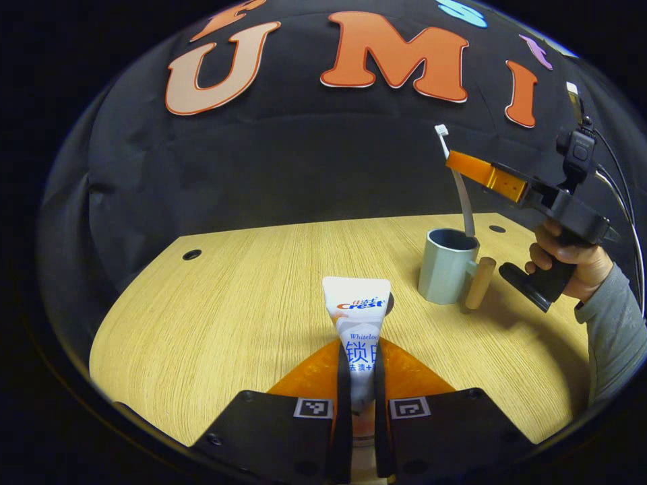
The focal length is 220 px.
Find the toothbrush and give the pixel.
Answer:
(461, 188)

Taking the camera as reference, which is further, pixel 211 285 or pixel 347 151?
pixel 347 151

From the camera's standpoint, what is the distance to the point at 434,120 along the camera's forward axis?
18.24 inches

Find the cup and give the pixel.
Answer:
[443,269]

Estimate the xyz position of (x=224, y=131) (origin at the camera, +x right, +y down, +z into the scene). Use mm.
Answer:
(-287, -344, 478)

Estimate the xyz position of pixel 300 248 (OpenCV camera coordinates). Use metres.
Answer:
(-0.060, 0.016, 0.554)

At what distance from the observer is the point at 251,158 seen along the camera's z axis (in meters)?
0.536

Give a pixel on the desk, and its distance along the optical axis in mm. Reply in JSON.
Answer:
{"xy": [230, 303], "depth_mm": 375}

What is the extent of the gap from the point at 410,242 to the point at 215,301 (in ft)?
1.602

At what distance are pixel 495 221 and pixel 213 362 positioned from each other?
94.6cm

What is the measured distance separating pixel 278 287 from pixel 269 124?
456 millimetres

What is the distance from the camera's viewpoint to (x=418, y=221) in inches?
25.25

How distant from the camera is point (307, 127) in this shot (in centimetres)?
49.0

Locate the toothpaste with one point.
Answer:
[356, 316]

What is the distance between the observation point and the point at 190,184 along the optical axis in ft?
1.864

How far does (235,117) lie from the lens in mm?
456

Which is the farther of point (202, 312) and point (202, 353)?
point (202, 312)

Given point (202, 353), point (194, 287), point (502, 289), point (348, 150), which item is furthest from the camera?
point (348, 150)

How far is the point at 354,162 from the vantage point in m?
0.553

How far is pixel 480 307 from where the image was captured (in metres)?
0.292

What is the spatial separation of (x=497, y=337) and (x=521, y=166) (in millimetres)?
723
